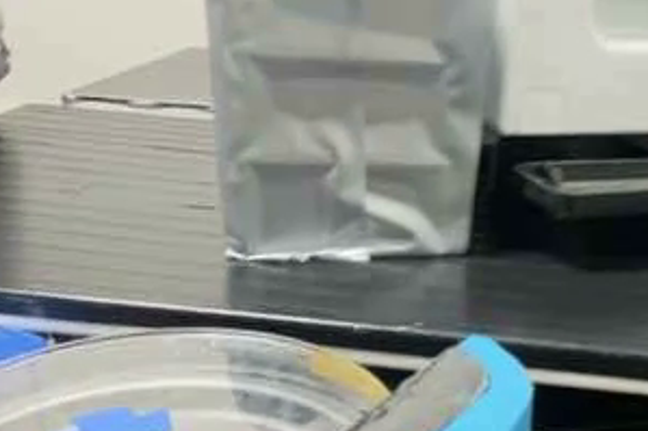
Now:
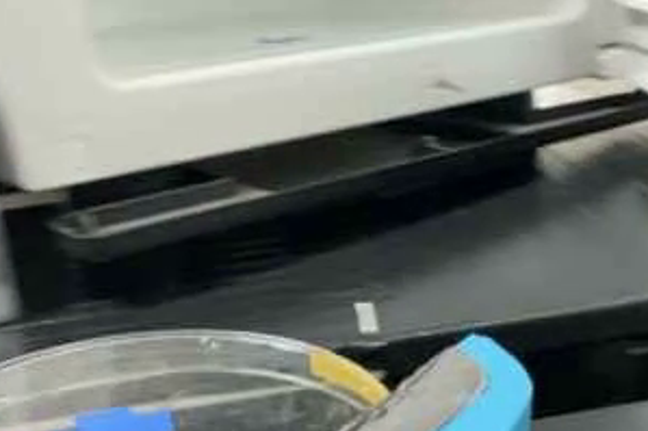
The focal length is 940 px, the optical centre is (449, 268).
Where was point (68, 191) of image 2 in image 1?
[522, 139]
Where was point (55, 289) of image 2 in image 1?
[493, 231]
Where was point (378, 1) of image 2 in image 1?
out of view
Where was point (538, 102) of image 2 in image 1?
out of view
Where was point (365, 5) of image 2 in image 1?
out of view
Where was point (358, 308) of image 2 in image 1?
out of view
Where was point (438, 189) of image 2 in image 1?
out of view
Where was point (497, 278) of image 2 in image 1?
out of view
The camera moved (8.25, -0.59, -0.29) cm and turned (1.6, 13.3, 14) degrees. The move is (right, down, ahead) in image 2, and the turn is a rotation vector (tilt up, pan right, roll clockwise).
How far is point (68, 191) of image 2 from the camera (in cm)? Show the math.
Match in image 1: (522, 139)
Lens distortion: small
Corrected for the turn = (522, 139) rotated by (-1.6, -13.3, -14) degrees = (274, 177)
Disparity in x = 274 - 68 = 206 px
Pixels from centre = 274 - 449 = -175 px
Depth = (focal length × move right - pixels from centre × move ahead) / disparity = (940 × 8.25 - (-175) × (-0.29)) / 206 = (7755 - 50.75) / 206 = 7704.25 / 206 = 37.4 cm
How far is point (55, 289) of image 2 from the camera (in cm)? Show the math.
Match in image 1: (493, 231)
Lens distortion: small
Corrected for the turn = (493, 231) rotated by (-1.6, -13.3, -14) degrees = (268, 274)
Disparity in x = 268 - 55 = 213 px
Pixels from centre = 268 - 449 = -181 px
Depth = (focal length × move right - pixels from centre × move ahead) / disparity = (940 × 8.25 - (-181) × (-0.29)) / 213 = (7755 - 52.49) / 213 = 7702.51 / 213 = 36.2 cm
